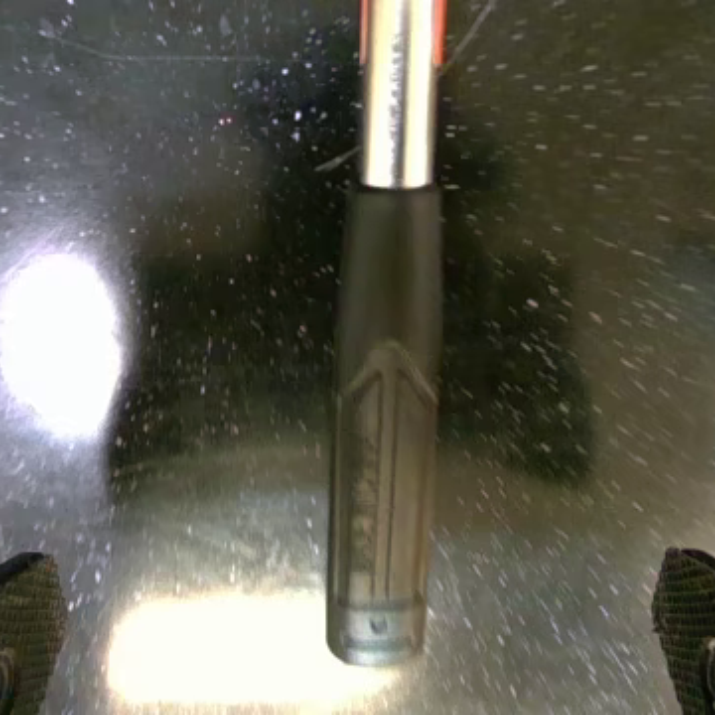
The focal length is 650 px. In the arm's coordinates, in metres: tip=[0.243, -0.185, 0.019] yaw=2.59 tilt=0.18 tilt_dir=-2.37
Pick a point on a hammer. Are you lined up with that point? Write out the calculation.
Hammer: pixel (384, 435)
Spot straight below the gripper: (360, 538)
Gap right in the picture ~ 0.003 m
Gap up in the picture ~ 0.017 m
Picture right, in the arm's axes = (cos(yaw), sin(yaw)) = (cos(2.59), sin(2.59)) = (-0.852, 0.524)
Picture up, in the arm's axes = (-sin(yaw), cos(yaw)) = (-0.524, -0.852)
Move = gap right * picture right + gap up * picture up = 0.003 * (-0.852, 0.524) + 0.017 * (-0.524, -0.852) = (-0.011, -0.013) m
New position = tip + move = (0.243, -0.185) + (-0.011, -0.013) = (0.232, -0.198) m
Distance to move = sqrt((-0.011)**2 + (-0.013)**2) = 0.017 m
Lined up (within 0.02 m)? 0.017 < 0.02, so yes
